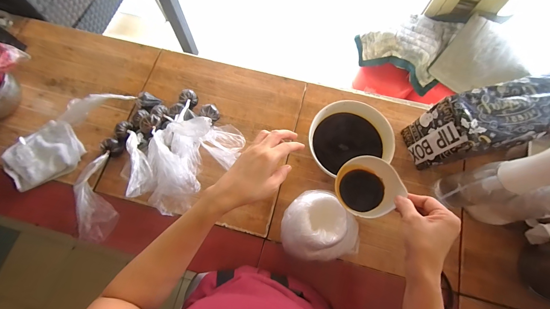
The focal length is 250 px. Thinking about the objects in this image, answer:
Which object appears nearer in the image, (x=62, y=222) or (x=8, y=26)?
(x=62, y=222)

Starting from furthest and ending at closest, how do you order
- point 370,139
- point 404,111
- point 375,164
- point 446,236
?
1. point 404,111
2. point 370,139
3. point 375,164
4. point 446,236

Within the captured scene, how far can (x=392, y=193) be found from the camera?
16.93 inches

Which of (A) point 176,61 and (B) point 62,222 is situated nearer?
(B) point 62,222

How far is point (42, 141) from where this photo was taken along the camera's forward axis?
583 millimetres

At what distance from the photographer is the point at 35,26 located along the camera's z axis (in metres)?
0.69

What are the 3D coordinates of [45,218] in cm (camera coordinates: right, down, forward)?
(-50.6, 14.2, 56.1)

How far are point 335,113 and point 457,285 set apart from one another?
1.404 ft

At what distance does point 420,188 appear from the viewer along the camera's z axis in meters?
0.58

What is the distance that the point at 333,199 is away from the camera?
18.46 inches

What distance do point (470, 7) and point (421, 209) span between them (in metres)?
1.06

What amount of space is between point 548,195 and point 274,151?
1.377ft

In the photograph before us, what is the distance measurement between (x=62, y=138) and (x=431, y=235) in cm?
74.8

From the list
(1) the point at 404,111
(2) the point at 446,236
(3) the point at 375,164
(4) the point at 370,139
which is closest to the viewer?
(2) the point at 446,236

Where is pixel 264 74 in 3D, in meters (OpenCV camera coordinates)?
(-0.027, -0.207, 0.659)

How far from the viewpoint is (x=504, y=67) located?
0.95m

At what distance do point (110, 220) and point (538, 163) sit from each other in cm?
74.3

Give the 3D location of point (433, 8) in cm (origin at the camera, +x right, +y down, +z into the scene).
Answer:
(64.2, -59.0, 103.0)

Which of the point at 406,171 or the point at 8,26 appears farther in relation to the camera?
the point at 8,26

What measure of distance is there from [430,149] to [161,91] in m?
0.64

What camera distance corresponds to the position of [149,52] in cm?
67.0

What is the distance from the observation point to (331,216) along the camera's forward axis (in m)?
0.46

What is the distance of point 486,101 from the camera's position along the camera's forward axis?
449 millimetres
